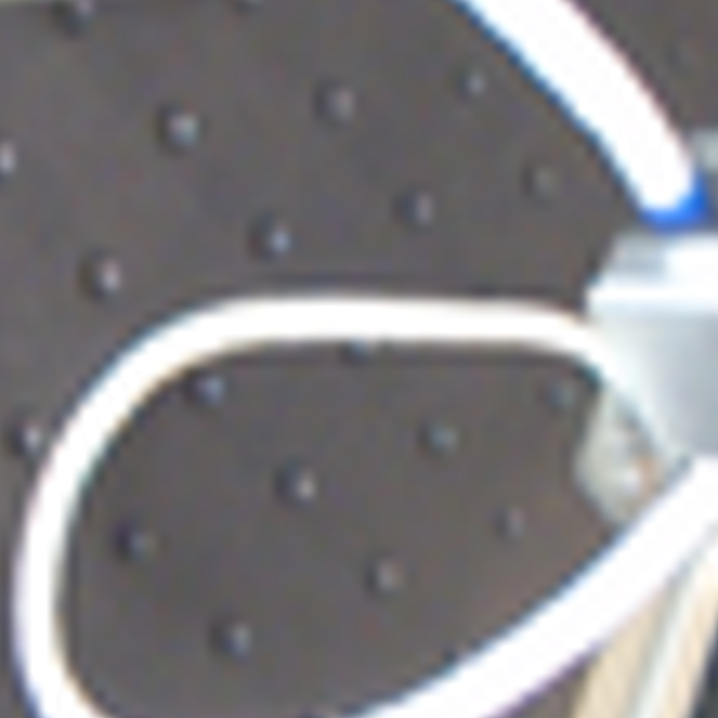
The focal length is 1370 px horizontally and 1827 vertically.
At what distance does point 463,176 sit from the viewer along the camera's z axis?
11.08 inches

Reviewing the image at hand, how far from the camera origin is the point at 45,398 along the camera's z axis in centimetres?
22.7

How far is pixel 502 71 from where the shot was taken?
28.8cm

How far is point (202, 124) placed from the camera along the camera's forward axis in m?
0.244

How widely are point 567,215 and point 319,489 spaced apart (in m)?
0.079

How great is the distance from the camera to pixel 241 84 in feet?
0.817

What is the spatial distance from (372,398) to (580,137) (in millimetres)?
72

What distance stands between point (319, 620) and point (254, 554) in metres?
0.018

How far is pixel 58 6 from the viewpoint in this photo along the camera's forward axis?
0.756ft

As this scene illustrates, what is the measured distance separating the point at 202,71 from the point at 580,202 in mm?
98

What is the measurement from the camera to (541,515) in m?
0.297

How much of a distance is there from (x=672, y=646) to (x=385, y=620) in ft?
0.334

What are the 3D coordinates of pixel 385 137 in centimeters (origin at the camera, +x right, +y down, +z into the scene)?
(0.5, -3.3, 26.9)

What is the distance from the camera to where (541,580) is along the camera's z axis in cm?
29.8

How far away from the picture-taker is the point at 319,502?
261 millimetres

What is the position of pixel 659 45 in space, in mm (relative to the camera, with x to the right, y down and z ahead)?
(72, -56, 318)

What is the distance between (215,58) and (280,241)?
29mm

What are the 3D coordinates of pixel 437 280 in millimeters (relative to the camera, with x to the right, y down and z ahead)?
(16, -12, 278)
